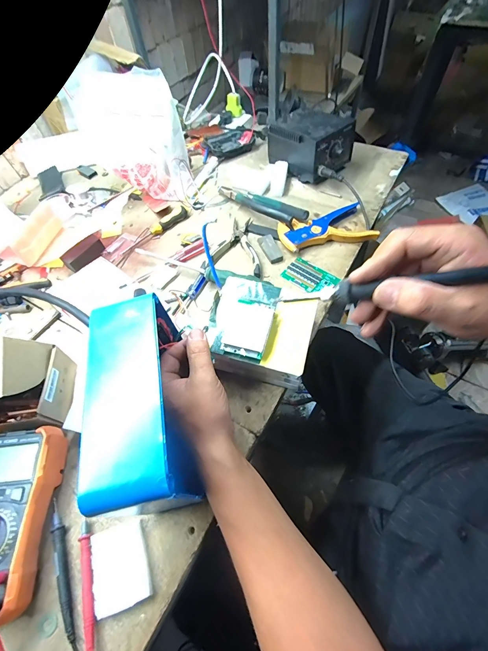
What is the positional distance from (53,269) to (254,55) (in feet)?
3.976

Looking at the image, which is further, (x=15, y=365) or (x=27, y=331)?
(x=27, y=331)

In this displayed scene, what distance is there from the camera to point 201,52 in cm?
101.1

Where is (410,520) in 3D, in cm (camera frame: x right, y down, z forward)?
(16.8, 19.7, 29.8)

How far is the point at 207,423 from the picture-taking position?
0.300m

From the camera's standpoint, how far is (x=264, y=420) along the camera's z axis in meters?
0.379

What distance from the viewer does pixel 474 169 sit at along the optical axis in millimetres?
1668

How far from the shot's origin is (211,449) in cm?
29.3

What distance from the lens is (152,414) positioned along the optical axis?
24.4cm

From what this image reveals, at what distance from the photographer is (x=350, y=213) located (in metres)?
0.561

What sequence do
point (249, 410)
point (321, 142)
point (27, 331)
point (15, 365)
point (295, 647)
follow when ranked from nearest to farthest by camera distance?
point (295, 647), point (15, 365), point (249, 410), point (27, 331), point (321, 142)

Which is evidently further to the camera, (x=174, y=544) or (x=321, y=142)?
(x=321, y=142)

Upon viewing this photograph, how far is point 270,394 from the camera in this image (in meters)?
0.394

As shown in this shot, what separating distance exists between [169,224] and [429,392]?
0.576 metres

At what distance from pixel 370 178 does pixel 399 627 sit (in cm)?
67.7

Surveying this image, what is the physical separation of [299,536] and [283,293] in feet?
0.901

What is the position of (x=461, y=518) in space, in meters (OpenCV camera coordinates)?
(0.202, 0.179, 0.273)

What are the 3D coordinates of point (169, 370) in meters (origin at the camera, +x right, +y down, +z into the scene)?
(-0.085, 0.052, 0.338)

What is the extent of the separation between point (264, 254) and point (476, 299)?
1.148 ft

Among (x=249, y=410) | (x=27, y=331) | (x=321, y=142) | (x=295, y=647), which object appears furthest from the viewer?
(x=321, y=142)

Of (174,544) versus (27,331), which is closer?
(174,544)

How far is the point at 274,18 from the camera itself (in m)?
0.602

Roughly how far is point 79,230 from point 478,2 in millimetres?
1708
